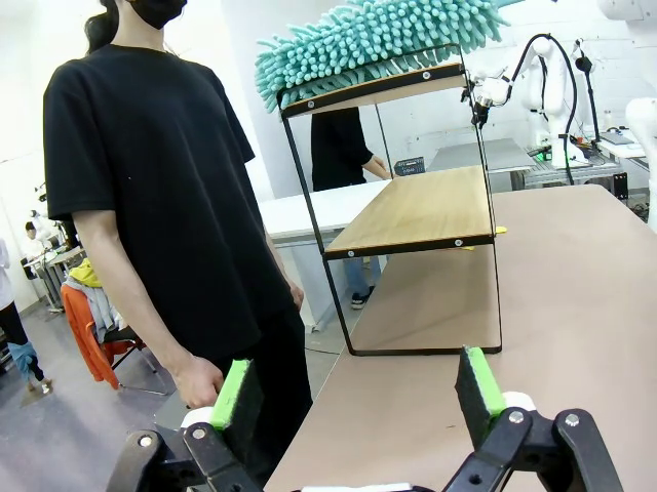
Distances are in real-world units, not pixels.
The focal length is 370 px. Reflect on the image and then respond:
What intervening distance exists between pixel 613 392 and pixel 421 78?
15.21 inches

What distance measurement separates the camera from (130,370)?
2.29 m

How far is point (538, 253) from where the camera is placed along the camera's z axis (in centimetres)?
62.6

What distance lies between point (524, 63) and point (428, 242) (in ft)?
6.60

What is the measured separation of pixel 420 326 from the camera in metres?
0.53

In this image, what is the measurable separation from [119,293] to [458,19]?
586 millimetres

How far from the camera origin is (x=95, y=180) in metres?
0.48

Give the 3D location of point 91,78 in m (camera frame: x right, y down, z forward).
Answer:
(-0.383, -0.280, 0.465)

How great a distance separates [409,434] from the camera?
34.8cm

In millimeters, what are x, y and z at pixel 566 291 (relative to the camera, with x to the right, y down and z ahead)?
(364, 61, 491)

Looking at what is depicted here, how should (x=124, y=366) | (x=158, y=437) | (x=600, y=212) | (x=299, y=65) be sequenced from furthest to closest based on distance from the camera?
1. (x=124, y=366)
2. (x=600, y=212)
3. (x=299, y=65)
4. (x=158, y=437)

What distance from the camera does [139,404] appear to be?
6.289 ft

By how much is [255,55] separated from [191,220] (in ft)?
6.01

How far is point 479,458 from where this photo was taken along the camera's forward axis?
75 millimetres

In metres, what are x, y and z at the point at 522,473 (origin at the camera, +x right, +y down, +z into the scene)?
(0.170, 0.195, 0.256)

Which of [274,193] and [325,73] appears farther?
[274,193]

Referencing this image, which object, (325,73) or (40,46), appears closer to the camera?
(325,73)

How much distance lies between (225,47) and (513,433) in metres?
2.16

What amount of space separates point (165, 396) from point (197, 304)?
171.5 cm

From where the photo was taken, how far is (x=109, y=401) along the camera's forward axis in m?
1.99

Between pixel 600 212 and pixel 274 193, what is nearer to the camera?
pixel 600 212

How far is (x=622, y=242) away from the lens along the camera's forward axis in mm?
561

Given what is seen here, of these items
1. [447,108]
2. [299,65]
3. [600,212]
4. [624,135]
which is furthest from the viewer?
[447,108]
